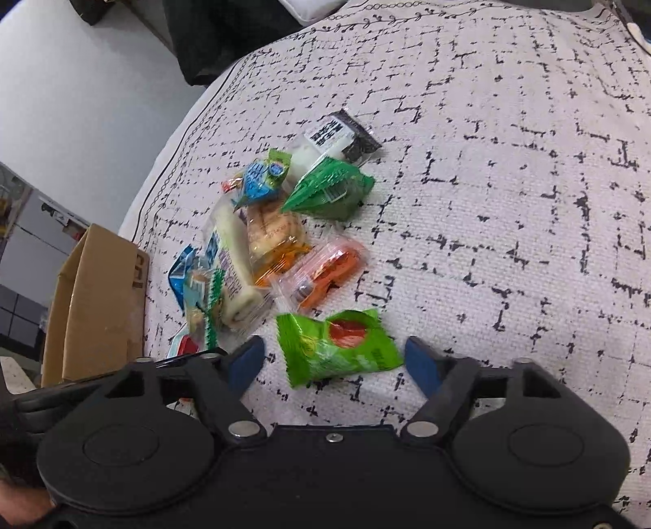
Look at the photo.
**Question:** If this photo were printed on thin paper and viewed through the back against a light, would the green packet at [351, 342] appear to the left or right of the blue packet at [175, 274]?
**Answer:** Left

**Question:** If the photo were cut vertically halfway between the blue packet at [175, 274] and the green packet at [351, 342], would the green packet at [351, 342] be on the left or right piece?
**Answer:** Right

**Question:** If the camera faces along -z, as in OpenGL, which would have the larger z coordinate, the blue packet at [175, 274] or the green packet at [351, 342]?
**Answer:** The green packet

